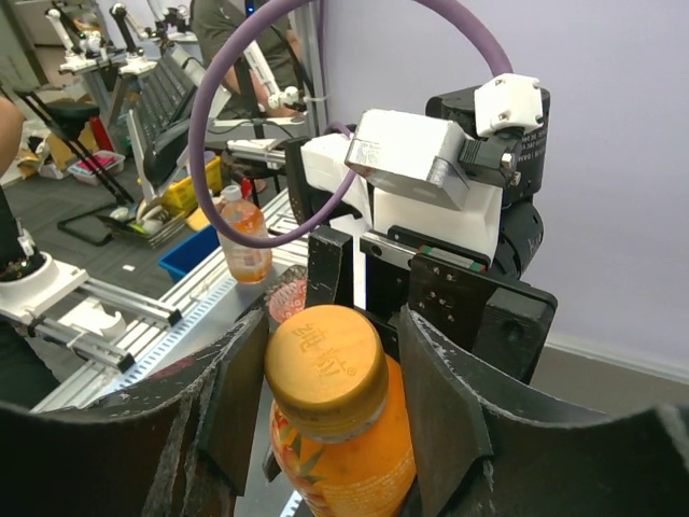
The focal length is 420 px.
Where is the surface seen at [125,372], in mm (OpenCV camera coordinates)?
(-381, 192, 729)

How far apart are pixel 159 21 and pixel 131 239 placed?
1.502 metres

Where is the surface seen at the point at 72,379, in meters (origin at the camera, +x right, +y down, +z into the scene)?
(-0.475, 0.205, 0.729)

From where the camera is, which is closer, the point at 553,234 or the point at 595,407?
the point at 595,407

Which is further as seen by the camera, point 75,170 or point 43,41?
point 43,41

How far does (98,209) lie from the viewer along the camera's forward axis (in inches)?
110.00

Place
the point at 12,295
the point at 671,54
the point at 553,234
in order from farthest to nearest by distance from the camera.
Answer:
the point at 12,295 > the point at 553,234 > the point at 671,54

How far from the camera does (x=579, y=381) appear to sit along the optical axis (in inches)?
25.35

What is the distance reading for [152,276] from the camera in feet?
7.196

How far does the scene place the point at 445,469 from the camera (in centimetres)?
8.2

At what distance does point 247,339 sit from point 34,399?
92.6cm

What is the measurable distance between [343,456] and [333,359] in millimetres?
38

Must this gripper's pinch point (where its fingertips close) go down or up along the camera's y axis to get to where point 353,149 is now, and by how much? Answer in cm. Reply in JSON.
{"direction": "up", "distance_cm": 6.3}

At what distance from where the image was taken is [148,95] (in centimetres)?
79.9

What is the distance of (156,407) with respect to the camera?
69 millimetres

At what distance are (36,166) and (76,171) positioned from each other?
423 millimetres

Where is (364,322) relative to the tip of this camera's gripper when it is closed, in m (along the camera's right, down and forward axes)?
(0.010, 0.000, -0.007)

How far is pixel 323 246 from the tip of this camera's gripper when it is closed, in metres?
0.056

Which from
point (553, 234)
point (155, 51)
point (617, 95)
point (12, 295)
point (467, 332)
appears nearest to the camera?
point (467, 332)

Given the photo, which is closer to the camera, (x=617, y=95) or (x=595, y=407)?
(x=617, y=95)

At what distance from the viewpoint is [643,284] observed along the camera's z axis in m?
0.643

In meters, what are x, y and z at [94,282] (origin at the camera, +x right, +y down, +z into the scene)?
(-0.539, 0.045, 0.902)

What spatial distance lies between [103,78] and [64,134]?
0.920 meters

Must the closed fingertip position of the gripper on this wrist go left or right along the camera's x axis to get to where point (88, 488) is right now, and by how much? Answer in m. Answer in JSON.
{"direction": "left", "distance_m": 0.024}

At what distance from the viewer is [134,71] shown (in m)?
2.436

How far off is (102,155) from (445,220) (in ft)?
12.173

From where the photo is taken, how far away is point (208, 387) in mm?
85
